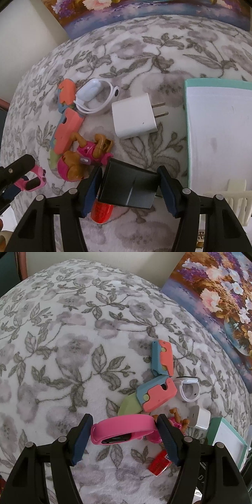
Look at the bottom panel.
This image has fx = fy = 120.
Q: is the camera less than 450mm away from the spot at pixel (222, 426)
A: Yes.
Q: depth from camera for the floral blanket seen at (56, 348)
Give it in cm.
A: 17.5cm.
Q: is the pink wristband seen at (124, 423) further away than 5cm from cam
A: Yes.
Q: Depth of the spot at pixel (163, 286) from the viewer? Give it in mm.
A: 316mm.
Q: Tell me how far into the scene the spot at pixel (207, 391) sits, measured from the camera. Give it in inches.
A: 9.1in.
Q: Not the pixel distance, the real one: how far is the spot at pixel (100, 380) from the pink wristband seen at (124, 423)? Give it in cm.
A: 10.0cm.
